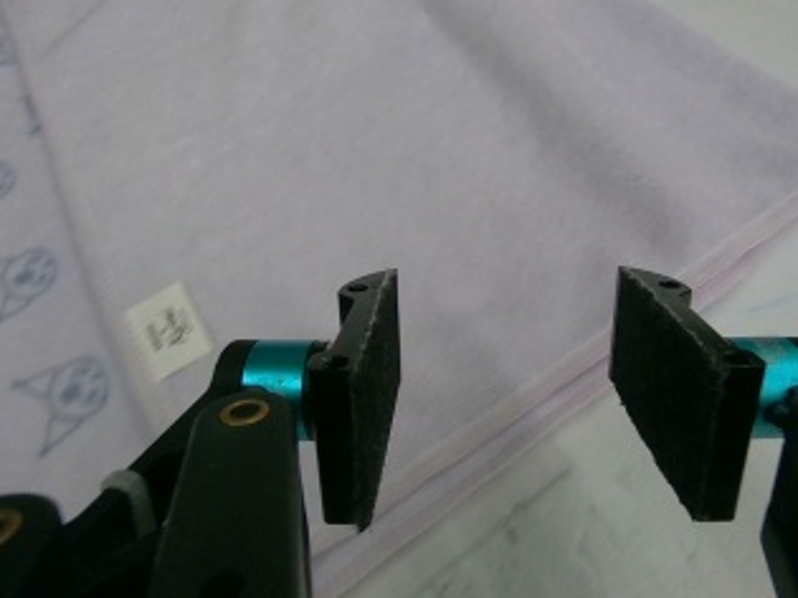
- gripper aperture needed for the label, in millimeters? A rough figure will do.
- 21 millimeters
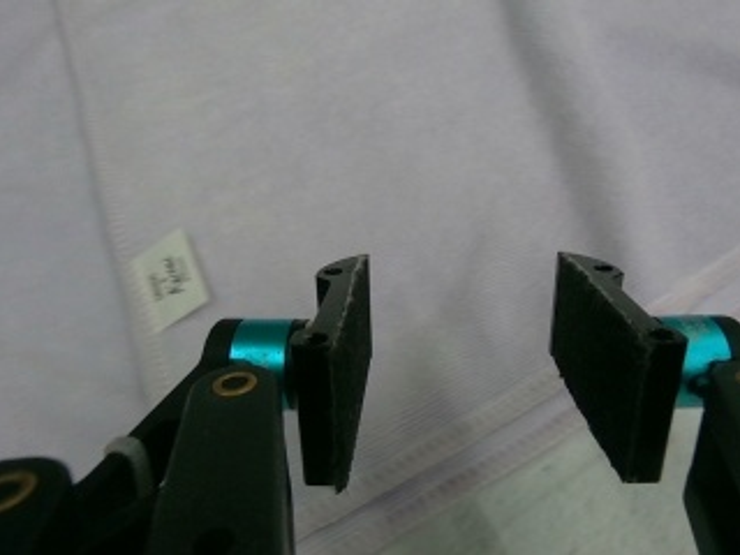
- gripper aperture needed for the small white tag, in millimeters? A rough figure will do.
- 17 millimeters
